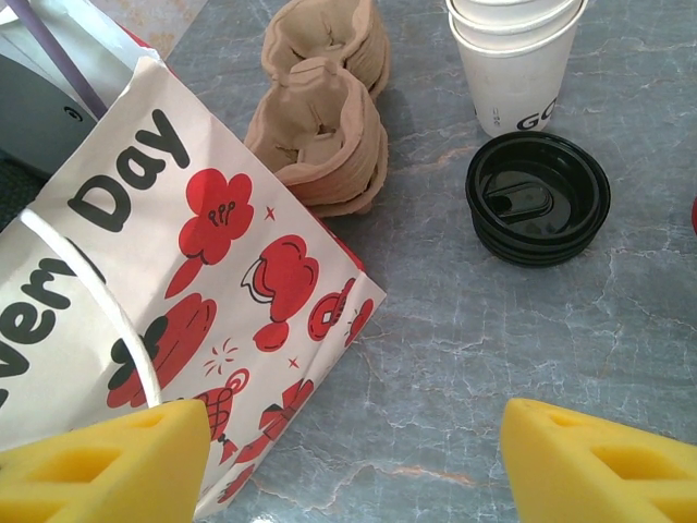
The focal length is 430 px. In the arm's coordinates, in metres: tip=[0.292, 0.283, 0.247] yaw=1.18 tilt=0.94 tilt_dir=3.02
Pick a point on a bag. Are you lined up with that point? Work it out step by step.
Bag: at (245, 302)
Where the gripper would land, going straight down: (469, 444)
Gap right in the picture: about -0.088 m
Gap up in the picture: about 0.064 m
Picture right, in the arm's axes = (cos(yaw), sin(yaw)) = (cos(1.18), sin(1.18)) = (0.381, 0.925)
Picture up, in the arm's axes = (-sin(yaw), cos(yaw)) = (-0.925, 0.381)
Move = gap right * picture right + gap up * picture up = -0.088 * (0.381, 0.925) + 0.064 * (-0.925, 0.381) = (-0.093, -0.057) m
Target = tip + move = (0.292, 0.283) + (-0.093, -0.057) = (0.199, 0.226) m
Distance to move = sqrt((-0.093)^2 + (-0.057)^2) = 0.109 m
Lined up (within 0.02 m)? 0.109 >= 0.02, so no
